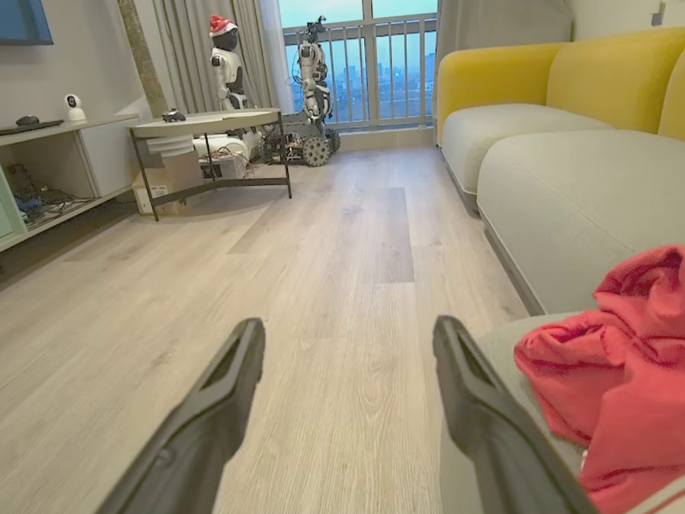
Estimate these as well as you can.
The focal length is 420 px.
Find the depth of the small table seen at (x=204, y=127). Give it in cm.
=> The depth is 202.5 centimetres.
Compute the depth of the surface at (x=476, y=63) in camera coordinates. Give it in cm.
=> The surface at (x=476, y=63) sits about 257.8 centimetres away.
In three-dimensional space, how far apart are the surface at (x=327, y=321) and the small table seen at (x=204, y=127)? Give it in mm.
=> 1309 millimetres
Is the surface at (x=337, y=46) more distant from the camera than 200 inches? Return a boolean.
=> False
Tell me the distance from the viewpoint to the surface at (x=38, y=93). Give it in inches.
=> 83.7 inches from the camera.
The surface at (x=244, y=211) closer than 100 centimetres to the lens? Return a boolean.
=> False
